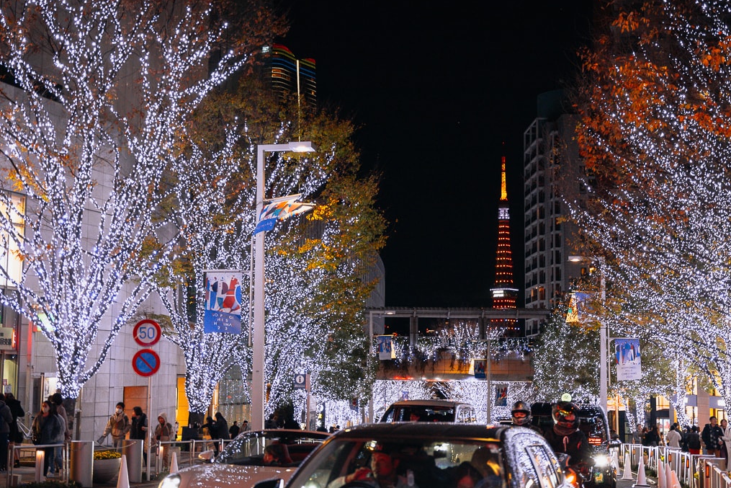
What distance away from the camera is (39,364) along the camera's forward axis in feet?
91.2

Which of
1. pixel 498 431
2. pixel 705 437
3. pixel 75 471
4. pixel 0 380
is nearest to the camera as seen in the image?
pixel 498 431

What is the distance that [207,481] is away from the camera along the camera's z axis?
9562 mm

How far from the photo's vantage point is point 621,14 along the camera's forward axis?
1775cm

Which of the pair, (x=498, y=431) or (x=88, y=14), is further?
(x=88, y=14)

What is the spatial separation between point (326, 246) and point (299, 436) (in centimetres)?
1972

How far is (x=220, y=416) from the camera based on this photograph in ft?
90.3

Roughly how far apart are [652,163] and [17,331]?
1777 centimetres

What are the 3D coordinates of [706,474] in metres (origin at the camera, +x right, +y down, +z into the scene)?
(5.37, 3.63, 15.23)

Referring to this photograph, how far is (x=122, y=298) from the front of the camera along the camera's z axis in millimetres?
31844

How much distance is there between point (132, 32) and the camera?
21062 millimetres

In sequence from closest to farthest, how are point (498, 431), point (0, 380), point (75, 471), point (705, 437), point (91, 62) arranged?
point (498, 431) < point (75, 471) < point (91, 62) < point (0, 380) < point (705, 437)

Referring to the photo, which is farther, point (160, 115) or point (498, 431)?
point (160, 115)

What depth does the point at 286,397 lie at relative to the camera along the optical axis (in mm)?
43694

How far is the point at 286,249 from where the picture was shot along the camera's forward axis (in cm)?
3089

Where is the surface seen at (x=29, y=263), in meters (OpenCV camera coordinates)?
(-7.66, 0.44, 21.84)

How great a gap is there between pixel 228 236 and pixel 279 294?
2612mm

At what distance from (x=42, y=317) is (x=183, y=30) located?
9.99 metres

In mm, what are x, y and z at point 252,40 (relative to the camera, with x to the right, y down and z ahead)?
(-2630, -4719, 22428)

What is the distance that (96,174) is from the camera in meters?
30.5

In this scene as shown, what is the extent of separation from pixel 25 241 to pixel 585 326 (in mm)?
29937

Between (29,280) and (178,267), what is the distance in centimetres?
428
